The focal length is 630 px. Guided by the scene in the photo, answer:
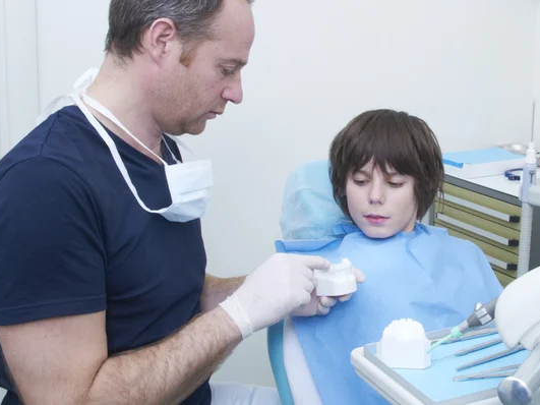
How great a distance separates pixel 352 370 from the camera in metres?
1.14

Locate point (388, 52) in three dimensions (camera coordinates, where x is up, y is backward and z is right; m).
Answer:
(0.48, -2.03, 0.38)

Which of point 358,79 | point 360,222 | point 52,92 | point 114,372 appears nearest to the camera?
point 114,372

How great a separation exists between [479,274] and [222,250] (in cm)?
81

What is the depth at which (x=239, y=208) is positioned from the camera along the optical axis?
1892 mm

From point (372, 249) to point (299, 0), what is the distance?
881 mm

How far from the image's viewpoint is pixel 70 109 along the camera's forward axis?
42.0 inches

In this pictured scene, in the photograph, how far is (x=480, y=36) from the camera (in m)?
2.18

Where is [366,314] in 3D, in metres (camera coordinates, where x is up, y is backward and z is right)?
(-0.21, -1.19, 0.18)

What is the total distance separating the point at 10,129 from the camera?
1604mm

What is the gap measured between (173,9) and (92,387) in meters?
0.61

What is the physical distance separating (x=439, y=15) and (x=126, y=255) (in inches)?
59.8

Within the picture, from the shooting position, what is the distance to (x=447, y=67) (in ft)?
7.04

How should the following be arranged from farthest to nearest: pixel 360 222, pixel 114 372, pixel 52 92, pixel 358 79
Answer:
1. pixel 358 79
2. pixel 52 92
3. pixel 360 222
4. pixel 114 372

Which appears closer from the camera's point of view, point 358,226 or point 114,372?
point 114,372

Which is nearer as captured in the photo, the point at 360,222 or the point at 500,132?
the point at 360,222

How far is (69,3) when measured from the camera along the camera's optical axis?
5.18 feet

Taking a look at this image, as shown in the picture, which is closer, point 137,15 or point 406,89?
point 137,15

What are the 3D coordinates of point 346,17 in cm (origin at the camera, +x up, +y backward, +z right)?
(56, -193, 23)

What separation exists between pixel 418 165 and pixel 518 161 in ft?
2.77

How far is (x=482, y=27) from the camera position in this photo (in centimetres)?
218

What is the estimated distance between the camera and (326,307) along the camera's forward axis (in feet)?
3.86

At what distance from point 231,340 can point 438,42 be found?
146 centimetres
